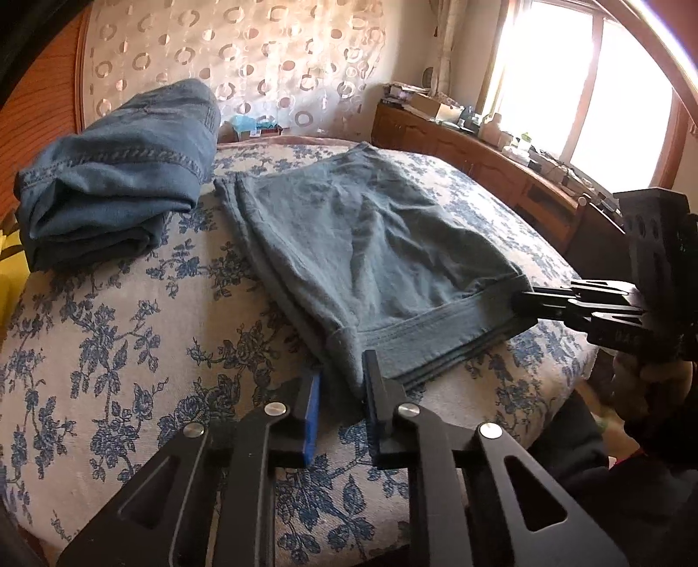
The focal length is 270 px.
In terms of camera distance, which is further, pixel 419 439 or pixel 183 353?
pixel 183 353

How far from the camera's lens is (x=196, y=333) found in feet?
0.447

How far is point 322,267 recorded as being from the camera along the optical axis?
0.177 m

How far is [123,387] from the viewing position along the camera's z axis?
0.334 feet

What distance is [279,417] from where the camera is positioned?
7.1 centimetres

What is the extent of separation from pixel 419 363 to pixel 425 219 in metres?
0.144

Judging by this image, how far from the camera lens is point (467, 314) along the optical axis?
16.0 cm

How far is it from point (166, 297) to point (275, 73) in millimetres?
2055

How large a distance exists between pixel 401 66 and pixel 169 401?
8.382ft

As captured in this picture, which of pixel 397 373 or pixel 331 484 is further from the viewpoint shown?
pixel 397 373

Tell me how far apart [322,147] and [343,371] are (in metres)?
0.400

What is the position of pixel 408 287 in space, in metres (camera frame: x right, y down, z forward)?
(0.046, -0.004, 0.180)

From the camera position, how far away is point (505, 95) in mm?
1274

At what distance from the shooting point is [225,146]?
3.587ft

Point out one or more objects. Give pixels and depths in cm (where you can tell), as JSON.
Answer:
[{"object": "bed", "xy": [131, 332], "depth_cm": 12.5}, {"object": "curtain", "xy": [244, 57]}, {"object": "grey-blue pants", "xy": [358, 236], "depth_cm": 20.9}]

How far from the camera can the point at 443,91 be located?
5.145 feet

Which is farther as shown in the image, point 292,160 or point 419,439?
point 292,160

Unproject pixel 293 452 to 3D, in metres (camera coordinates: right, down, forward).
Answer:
(-0.013, 0.043, 0.063)
